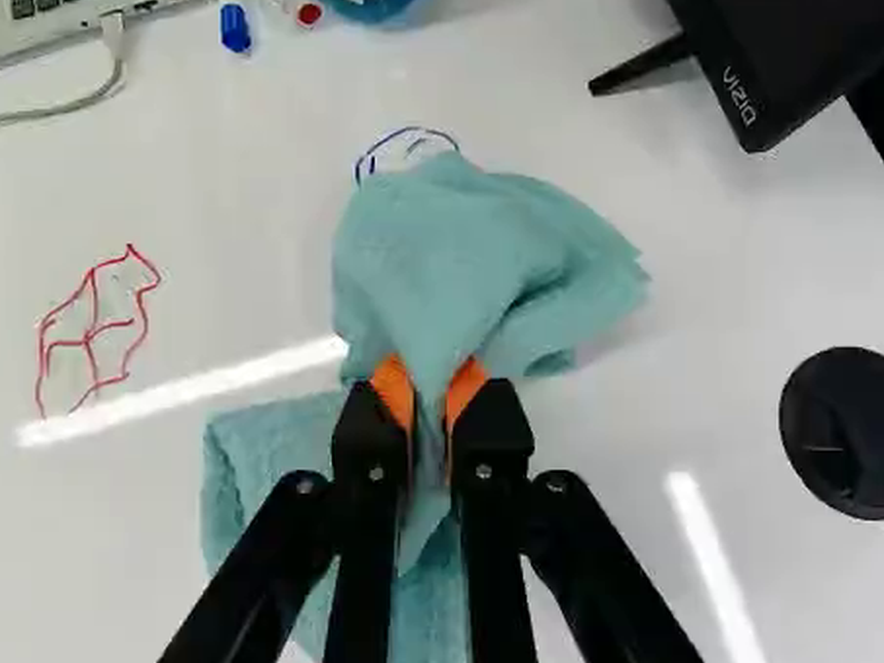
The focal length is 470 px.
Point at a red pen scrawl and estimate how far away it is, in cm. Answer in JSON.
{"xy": [96, 330], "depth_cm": 27.3}
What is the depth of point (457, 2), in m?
0.323
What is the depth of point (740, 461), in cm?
24.7
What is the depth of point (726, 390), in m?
0.255
